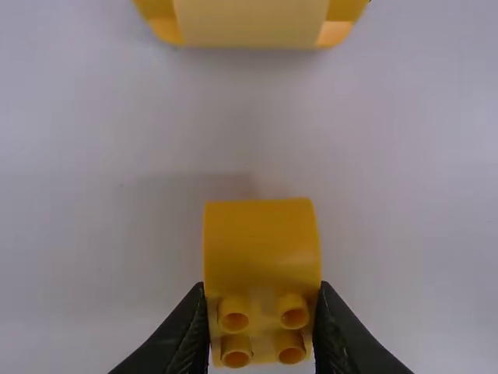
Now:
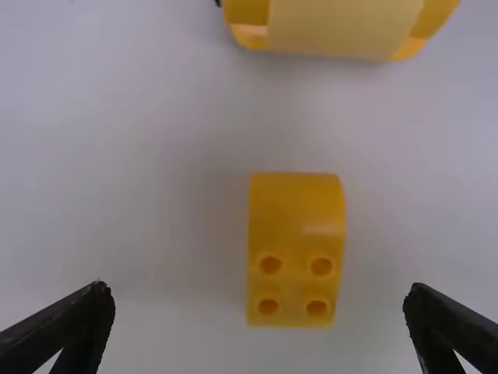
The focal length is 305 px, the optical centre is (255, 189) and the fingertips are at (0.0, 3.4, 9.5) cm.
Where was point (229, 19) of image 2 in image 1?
[146, 15]
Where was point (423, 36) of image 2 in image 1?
[347, 19]
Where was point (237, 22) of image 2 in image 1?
[154, 18]
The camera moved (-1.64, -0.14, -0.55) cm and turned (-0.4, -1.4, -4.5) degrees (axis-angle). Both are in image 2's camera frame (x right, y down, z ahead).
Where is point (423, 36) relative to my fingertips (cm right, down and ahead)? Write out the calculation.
Match in image 1: (347, 19)
Lens distortion: small
With the camera's turn undone = (347, 19) rotated by (0.4, 1.4, 4.5) degrees = (369, 23)
Disparity in x = 369 - 423 = -54 px
Pixels from centre = 369 - 255 = 114 px
Depth = (focal length * move right - pixels from centre * move ahead) / disparity = (305 * (-1.64) - 114 * (-0.55)) / (-54) = (-500.2 - (-62.7)) / (-54) = -437.5 / (-54) = 8.1 cm
Right of the camera = (x - centre x) * depth / focal length = (423 - 255) * 8.1 / 305 = 4.5 cm
Down from the camera = (y - centre y) * depth / focal length = (36 - 189) * 8.1 / 305 = -4.1 cm
From the fingertips = (right, down, depth) - fingertips = (4.5, -4.1, 8.1) - (0.0, 3.4, 9.5) = (4.5, -7.5, -1.4) cm
Between the fingers? no
